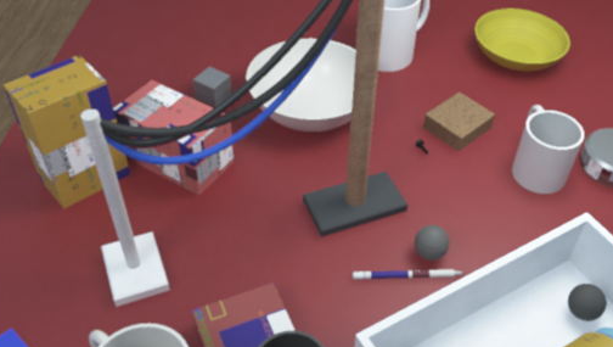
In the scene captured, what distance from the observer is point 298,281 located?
75.3cm

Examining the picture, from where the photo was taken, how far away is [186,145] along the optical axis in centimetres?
78.9

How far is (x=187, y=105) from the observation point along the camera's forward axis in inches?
32.97

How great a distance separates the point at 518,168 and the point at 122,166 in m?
0.49

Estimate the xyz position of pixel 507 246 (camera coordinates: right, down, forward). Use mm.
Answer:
(237, 86, 787)

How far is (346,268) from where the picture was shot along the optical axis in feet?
2.51

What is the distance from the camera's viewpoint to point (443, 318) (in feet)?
2.25

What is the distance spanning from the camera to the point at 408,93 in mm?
983

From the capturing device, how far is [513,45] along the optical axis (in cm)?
106.2

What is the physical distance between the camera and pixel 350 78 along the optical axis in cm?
96.4

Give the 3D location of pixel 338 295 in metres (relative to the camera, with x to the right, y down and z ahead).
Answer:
(0.035, 0.132, 0.740)

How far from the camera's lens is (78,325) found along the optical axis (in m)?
0.72

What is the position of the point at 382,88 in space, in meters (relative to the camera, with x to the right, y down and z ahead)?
(0.111, -0.125, 0.990)
